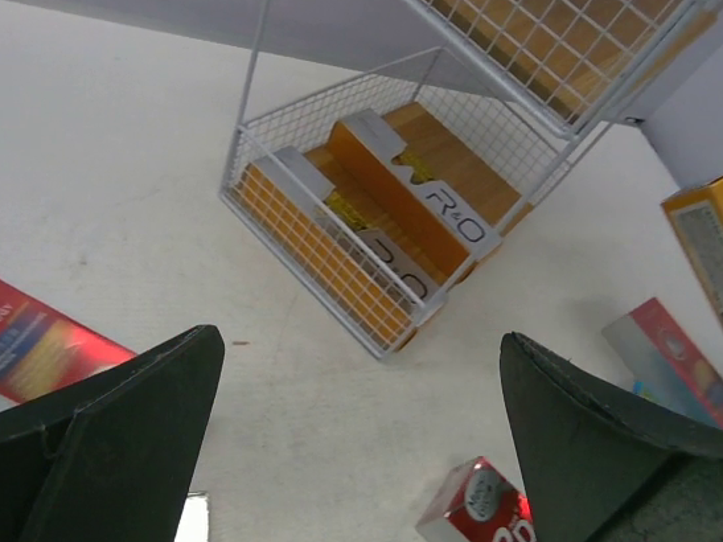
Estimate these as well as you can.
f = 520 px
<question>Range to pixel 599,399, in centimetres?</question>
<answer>Maybe 9.2 centimetres.</answer>
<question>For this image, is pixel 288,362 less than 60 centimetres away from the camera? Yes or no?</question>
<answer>Yes.</answer>
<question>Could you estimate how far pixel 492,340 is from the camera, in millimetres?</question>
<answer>473 millimetres or so.</answer>
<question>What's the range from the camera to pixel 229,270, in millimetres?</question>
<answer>410 millimetres or so.</answer>
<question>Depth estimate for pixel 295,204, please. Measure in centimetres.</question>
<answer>I'd say 40.0 centimetres.</answer>
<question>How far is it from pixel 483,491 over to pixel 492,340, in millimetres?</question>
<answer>About 161 millimetres apart.</answer>
